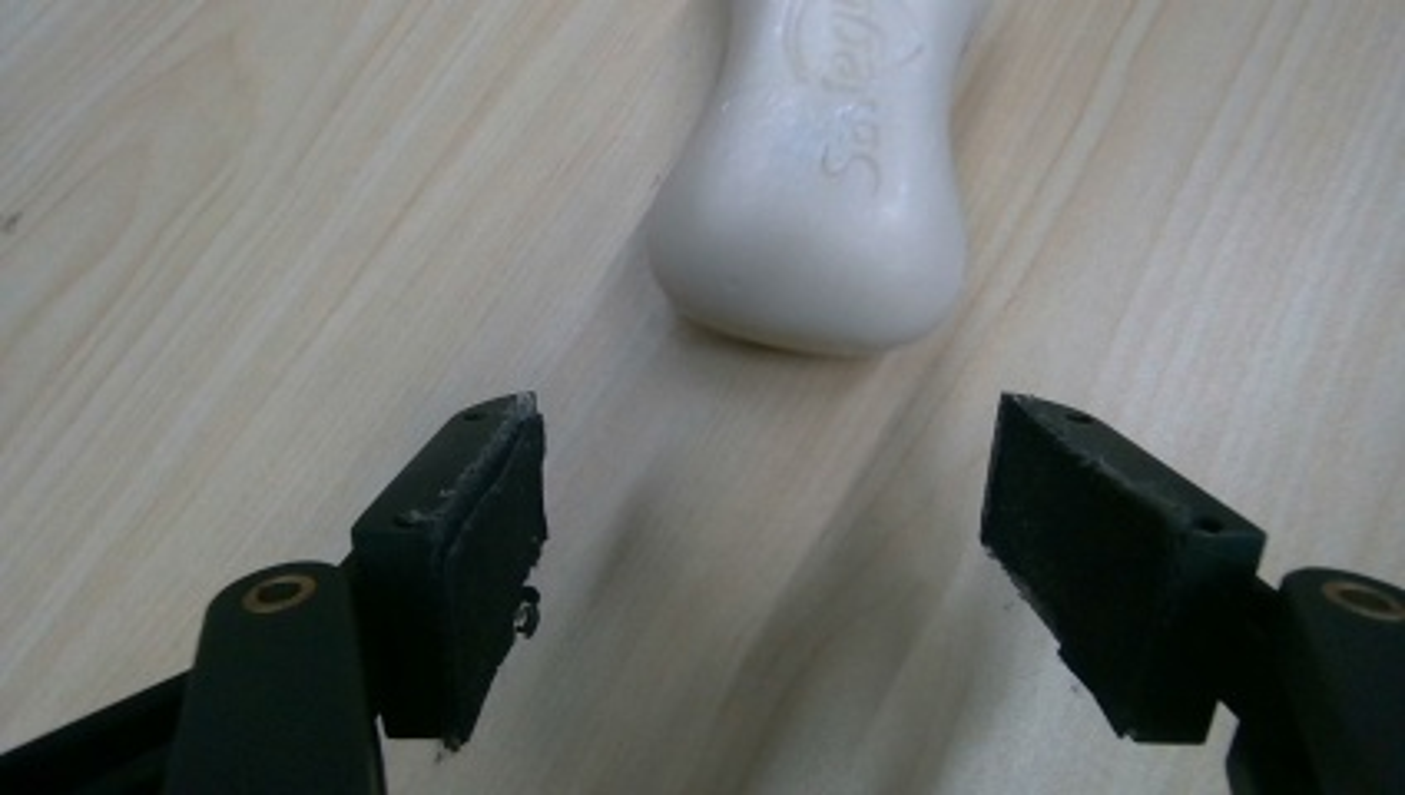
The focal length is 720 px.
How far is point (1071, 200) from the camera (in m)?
0.141
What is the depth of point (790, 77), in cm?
11.3
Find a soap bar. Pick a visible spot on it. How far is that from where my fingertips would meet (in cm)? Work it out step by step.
Where the fingertips would meet: at (764, 445), depth ≈ 11.4 cm
Soap bar: at (816, 183), depth ≈ 10.8 cm
Ahead = object depth - fingertip depth = 10.8 - 11.4 = -0.6 cm
Right of the fingertips ≈ 0.8 cm
Down from the fingertips ≈ -4.0 cm
Straight-line distance = √(ahead² + right² + down²) = √((-0.6)² + 0.8² + (-4.0)²) = 4.1 cm
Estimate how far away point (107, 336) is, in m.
0.144
